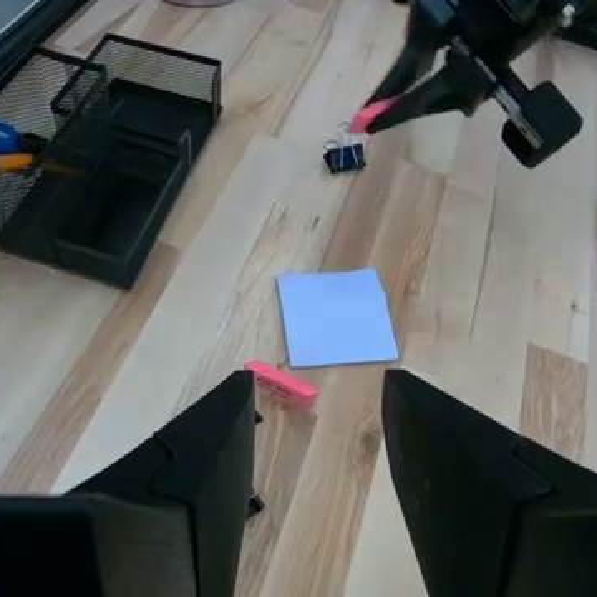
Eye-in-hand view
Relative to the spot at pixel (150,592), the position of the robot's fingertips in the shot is higher.
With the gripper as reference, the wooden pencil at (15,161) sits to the left.
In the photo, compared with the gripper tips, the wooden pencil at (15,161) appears higher.
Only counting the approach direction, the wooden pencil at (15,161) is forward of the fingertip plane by 200 mm.
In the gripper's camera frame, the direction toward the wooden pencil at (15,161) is up.
